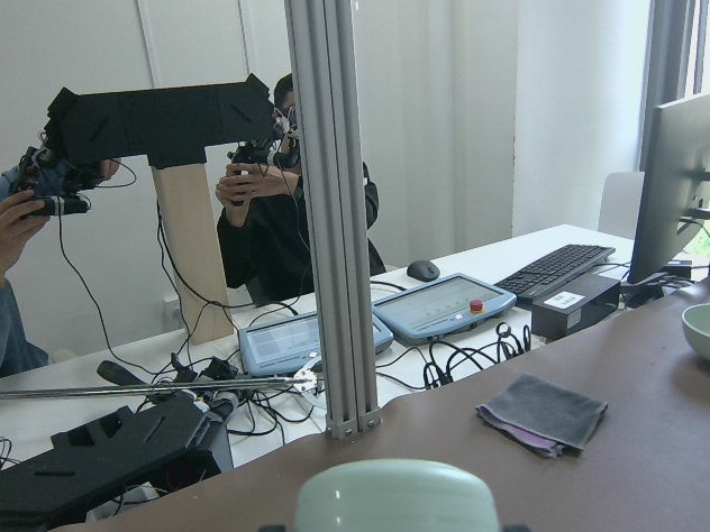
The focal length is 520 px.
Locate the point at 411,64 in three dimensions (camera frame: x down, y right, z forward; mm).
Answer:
(-1051, 296, 2729)

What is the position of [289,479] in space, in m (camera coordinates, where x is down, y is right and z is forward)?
(0.247, -0.076, 0.602)

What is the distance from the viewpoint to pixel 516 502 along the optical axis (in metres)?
0.546

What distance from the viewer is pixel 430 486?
0.429 ft

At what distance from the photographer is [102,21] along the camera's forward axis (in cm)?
211.4

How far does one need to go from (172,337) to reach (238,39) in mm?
1637

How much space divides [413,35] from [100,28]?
4.742 ft

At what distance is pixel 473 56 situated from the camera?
2424 mm

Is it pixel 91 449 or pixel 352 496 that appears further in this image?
pixel 91 449

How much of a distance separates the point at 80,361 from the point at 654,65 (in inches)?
116.35

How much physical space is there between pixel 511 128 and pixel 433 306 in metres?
1.467

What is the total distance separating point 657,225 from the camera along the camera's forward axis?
0.973 meters

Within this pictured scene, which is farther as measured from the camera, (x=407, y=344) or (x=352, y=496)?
(x=407, y=344)

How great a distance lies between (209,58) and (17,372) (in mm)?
1629

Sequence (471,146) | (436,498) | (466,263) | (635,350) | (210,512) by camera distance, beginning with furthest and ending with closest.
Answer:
(471,146) > (466,263) > (635,350) > (210,512) > (436,498)

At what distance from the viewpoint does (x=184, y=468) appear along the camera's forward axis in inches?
25.84

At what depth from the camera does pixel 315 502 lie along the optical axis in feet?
0.443

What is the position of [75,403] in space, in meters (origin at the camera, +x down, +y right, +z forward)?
(0.261, -0.529, 0.990)

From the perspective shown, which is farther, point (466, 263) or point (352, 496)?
point (466, 263)

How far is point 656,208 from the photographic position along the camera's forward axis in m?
0.946

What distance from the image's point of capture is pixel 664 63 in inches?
106.18

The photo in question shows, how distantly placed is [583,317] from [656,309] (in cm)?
15.8

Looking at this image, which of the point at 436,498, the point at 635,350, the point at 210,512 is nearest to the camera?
the point at 436,498
